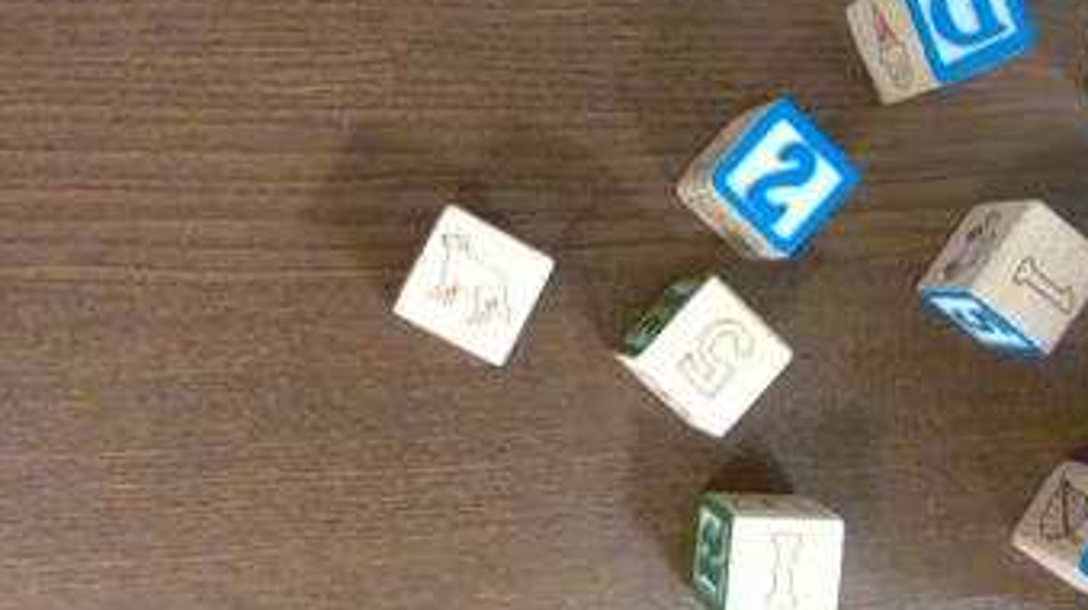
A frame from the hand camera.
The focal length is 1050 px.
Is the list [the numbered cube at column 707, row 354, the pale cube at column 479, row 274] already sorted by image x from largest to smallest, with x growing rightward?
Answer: yes
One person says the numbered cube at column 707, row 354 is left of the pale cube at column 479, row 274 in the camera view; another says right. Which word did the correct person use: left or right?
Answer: right
